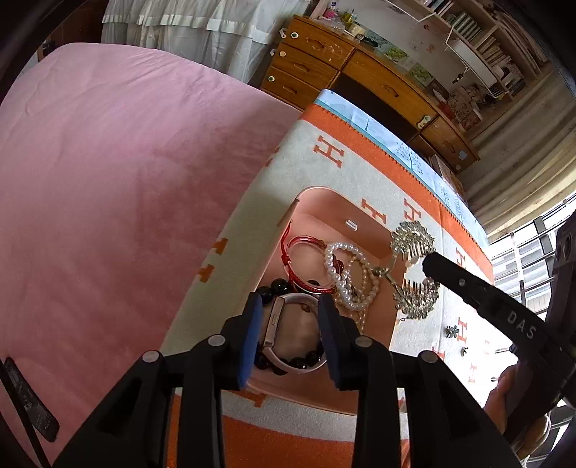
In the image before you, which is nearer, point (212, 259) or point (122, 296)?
point (212, 259)

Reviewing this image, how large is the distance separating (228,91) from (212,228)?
395 millimetres

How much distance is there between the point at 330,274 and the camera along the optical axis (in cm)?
19.1

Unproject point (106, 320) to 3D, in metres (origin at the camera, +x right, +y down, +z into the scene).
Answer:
(-0.246, 0.105, 0.215)

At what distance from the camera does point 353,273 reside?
23.0cm

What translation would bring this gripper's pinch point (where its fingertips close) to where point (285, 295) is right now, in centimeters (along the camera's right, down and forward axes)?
(-0.1, 0.7, 4.7)

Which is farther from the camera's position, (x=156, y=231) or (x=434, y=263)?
(x=156, y=231)

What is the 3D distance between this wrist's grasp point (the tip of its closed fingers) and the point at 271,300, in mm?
50

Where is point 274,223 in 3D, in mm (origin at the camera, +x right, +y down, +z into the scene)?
(-12, -20, 221)

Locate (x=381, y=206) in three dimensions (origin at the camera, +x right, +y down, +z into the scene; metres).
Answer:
(0.137, -0.055, 0.298)

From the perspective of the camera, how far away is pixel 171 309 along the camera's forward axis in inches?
10.29

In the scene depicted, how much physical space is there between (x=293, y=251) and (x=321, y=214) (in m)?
0.049

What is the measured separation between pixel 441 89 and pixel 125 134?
1.704 m

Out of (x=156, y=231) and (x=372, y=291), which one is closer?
(x=372, y=291)

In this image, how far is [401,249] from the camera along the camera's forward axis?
143 mm

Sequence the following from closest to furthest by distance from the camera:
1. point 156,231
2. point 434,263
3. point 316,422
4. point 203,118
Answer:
point 434,263 → point 316,422 → point 156,231 → point 203,118

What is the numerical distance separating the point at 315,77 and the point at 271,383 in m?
1.210

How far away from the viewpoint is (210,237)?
0.324 m

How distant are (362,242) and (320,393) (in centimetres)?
16.5

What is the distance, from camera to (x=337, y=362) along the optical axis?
0.232ft

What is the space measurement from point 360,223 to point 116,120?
20.61 inches

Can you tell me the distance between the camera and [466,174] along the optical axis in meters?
0.879

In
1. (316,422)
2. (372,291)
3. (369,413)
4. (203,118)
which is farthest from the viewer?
(203,118)

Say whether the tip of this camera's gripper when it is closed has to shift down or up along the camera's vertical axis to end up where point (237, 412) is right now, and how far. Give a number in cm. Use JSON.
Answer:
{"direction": "down", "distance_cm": 10.5}

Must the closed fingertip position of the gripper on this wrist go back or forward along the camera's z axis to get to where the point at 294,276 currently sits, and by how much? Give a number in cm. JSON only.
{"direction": "forward", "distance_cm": 5.6}

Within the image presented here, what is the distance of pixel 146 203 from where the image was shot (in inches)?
11.77

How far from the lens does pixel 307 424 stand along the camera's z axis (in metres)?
0.155
